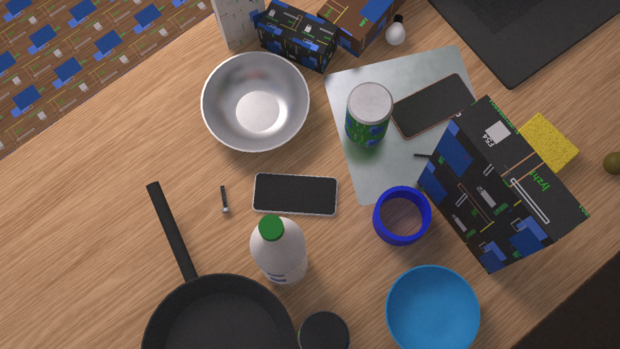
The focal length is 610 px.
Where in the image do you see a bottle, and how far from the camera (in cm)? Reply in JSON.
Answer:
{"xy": [279, 250], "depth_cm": 78.2}

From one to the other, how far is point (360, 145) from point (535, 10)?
16.38 inches

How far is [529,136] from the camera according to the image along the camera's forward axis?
1.037 meters

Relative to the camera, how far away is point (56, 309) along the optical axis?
3.262ft

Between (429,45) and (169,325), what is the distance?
667mm

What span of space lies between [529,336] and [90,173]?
4.243 ft

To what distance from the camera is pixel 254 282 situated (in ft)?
3.139

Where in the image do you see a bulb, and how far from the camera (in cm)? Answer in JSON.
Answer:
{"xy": [396, 31], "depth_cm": 108.8}

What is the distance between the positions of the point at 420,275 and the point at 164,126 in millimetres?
512

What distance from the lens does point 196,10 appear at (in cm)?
207.5

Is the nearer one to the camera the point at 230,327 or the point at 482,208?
the point at 482,208

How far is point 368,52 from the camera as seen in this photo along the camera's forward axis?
3.666 ft

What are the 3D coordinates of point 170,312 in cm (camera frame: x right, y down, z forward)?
(-22.1, 21.9, 96.9)

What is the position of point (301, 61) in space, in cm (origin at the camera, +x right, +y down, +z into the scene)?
(-1.6, -20.2, 109.8)

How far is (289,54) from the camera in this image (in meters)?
1.092

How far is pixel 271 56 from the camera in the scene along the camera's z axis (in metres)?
1.065

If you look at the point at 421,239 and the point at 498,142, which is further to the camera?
the point at 421,239

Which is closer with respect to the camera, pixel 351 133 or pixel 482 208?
pixel 482 208

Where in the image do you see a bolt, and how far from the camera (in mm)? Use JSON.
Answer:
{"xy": [224, 201], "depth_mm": 1031}

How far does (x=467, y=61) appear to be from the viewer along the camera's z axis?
1109 mm
